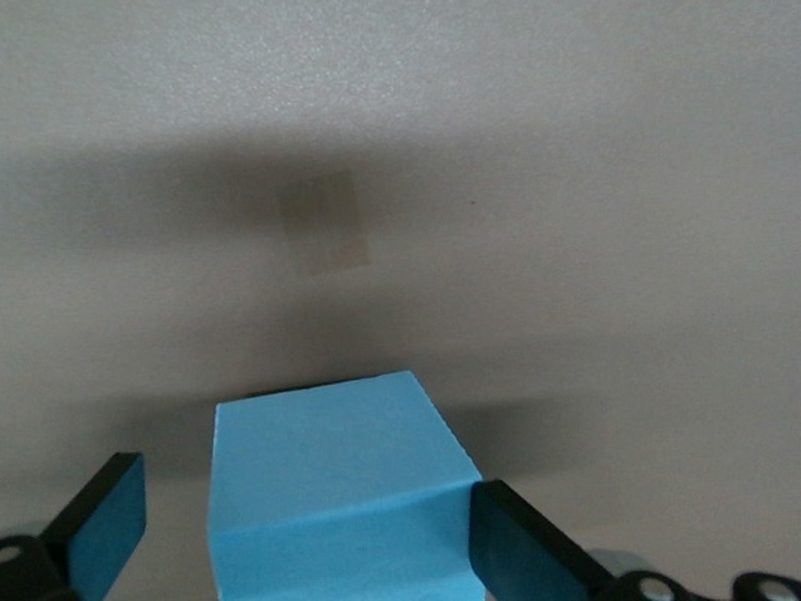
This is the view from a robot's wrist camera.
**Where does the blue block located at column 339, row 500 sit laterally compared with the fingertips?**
0.7 cm right.

